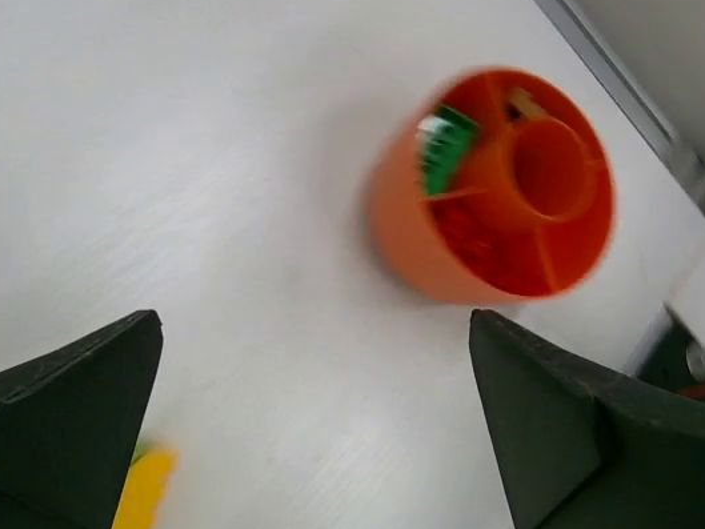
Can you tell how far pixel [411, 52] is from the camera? approx. 16.9in
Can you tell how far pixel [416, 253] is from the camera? approx. 13.0in
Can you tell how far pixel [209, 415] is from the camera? approx. 13.0in
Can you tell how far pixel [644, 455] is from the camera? approx. 2.7in
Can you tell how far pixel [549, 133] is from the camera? approx. 12.7in
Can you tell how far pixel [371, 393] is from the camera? approx. 14.6in
